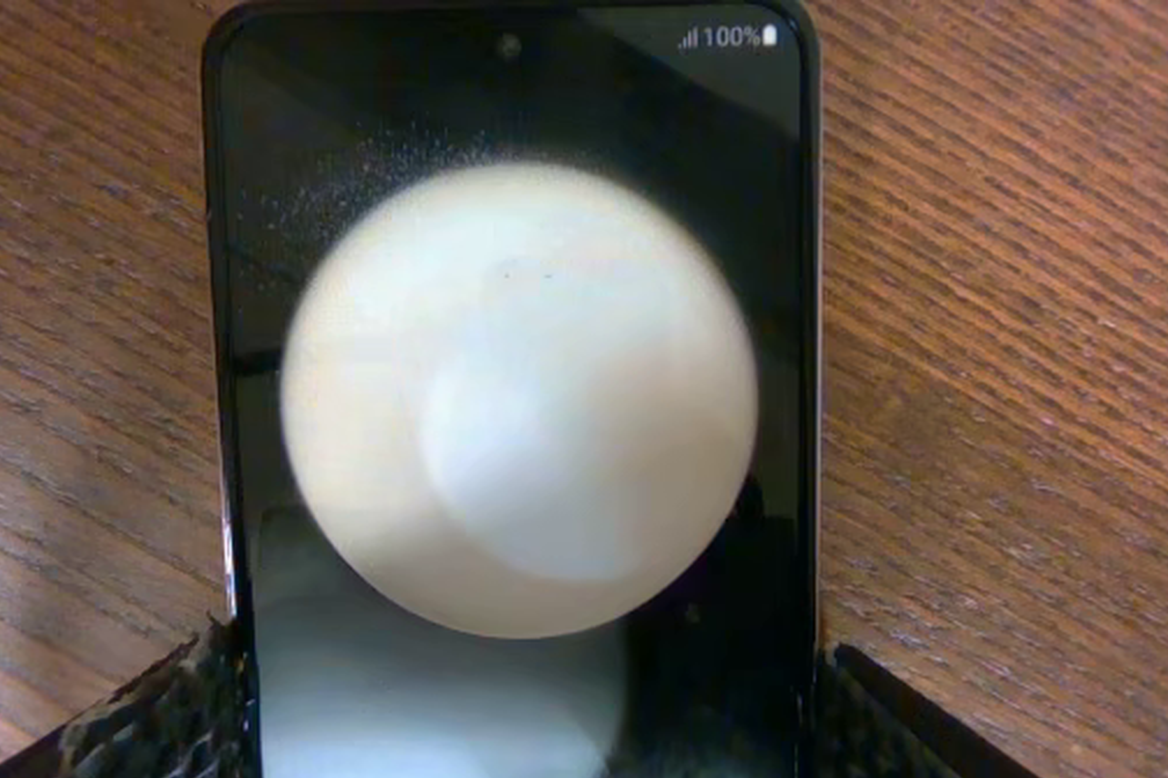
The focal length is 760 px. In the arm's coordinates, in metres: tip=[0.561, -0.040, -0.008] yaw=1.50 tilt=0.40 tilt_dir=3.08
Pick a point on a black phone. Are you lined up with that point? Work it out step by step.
Black phone: pixel (624, 725)
Going straight down, the gripper lands at: (533, 684)
Gap right in the image: about 0.011 m
Gap up in the image: about -0.003 m
Image right, in the arm's axes = (cos(yaw), sin(yaw)) = (cos(1.50), sin(1.50)) = (0.071, 0.997)
Image up, in the arm's axes = (-sin(yaw), cos(yaw)) = (-0.997, 0.071)
Move = gap right * image right + gap up * image up = 0.011 * (0.071, 0.997) + (-0.003) * (-0.997, 0.071) = (0.004, 0.011) m
Target = tip + move = (0.561, -0.040) + (0.004, 0.011) = (0.565, -0.029) m
Distance to move = sqrt(0.004^2 + 0.011^2) = 0.012 m
Lined up (within 0.02 m)? 0.012 < 0.02, so yes
